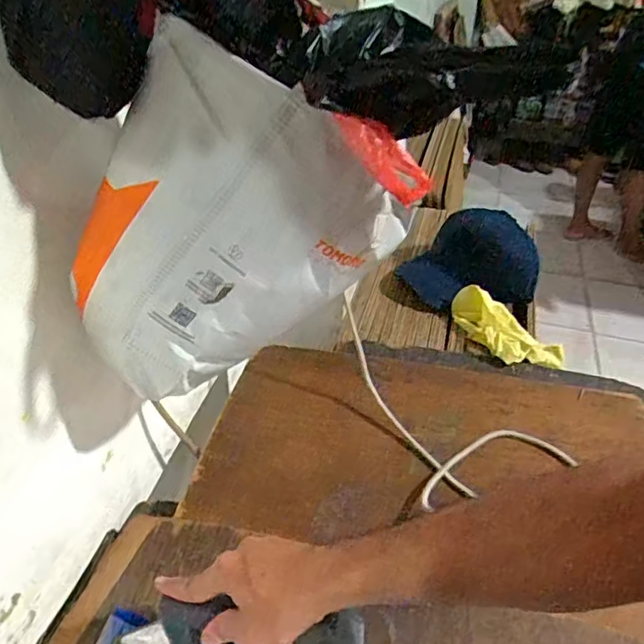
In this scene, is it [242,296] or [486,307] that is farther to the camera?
[486,307]

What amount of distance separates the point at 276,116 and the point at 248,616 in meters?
0.353

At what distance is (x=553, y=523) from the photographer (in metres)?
0.356

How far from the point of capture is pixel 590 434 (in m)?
0.743

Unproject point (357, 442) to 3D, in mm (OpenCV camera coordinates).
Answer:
(47, 158, 747)

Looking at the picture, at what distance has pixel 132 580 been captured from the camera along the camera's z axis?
23.91 inches

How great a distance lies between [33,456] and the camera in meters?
0.525

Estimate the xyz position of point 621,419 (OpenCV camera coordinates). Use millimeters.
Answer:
(402, 132, 768)

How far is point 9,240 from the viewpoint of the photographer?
0.445 meters

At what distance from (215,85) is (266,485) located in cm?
47.7

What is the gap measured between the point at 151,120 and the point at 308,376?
48.7 centimetres

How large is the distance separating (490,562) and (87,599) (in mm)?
445

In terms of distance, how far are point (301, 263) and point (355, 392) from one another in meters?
0.394

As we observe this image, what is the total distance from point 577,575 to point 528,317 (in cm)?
70.8

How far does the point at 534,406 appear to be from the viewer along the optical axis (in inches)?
31.04

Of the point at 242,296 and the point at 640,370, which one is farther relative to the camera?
the point at 640,370

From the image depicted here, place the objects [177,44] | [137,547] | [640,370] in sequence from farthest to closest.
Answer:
[640,370]
[137,547]
[177,44]

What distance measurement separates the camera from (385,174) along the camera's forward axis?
353 mm

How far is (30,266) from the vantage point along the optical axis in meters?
0.474

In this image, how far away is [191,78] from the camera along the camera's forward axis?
398 mm

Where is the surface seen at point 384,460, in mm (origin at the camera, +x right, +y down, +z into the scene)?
(79, 175, 723)

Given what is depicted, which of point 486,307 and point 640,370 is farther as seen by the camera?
point 640,370

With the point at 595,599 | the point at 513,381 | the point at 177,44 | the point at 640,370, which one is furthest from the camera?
the point at 640,370
